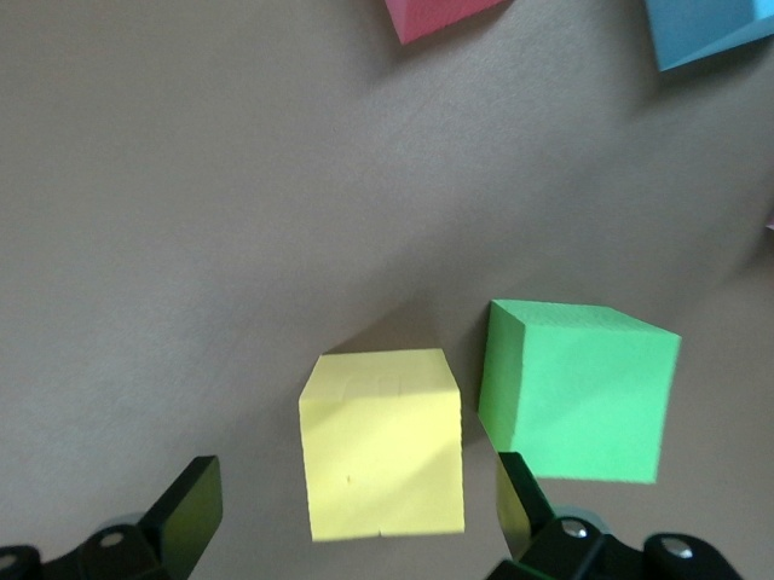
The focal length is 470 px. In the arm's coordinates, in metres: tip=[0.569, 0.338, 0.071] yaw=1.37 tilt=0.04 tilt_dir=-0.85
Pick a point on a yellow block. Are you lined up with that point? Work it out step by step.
Yellow block: at (382, 444)
Where the gripper would land: (362, 438)
Gap right in the image ≈ 0.009 m
Gap up in the image ≈ -0.002 m
Image right, in the arm's axes = (cos(yaw), sin(yaw)) = (cos(1.37), sin(1.37)) = (0.199, 0.980)
Image up, in the arm's axes = (-sin(yaw), cos(yaw)) = (-0.980, 0.199)
Move = gap right * image right + gap up * image up = 0.009 * (0.199, 0.980) + (-0.002) * (-0.980, 0.199) = (0.004, 0.008) m
Target = tip + move = (0.569, 0.338) + (0.004, 0.008) = (0.573, 0.346) m
Length of the move = sqrt(0.004^2 + 0.008^2) = 0.009 m
Lined up (within 0.02 m)? 0.009 < 0.02, so yes
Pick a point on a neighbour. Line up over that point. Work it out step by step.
Neighbour: at (582, 388)
Where the gripper would land: (362, 438)
Gap right in the image ≈ 0.085 m
Gap up in the image ≈ 0.019 m
Image right, in the arm's axes = (cos(yaw), sin(yaw)) = (cos(1.37), sin(1.37)) = (0.199, 0.980)
Image up, in the arm's axes = (-sin(yaw), cos(yaw)) = (-0.980, 0.199)
Move = gap right * image right + gap up * image up = 0.085 * (0.199, 0.980) + 0.019 * (-0.980, 0.199) = (-0.002, 0.087) m
Target = tip + move = (0.569, 0.338) + (-0.002, 0.087) = (0.567, 0.425) m
Length of the move = sqrt((-0.002)^2 + 0.087^2) = 0.087 m
Lined up to begin with (within 0.02 m)? 0.087 >= 0.02, so no
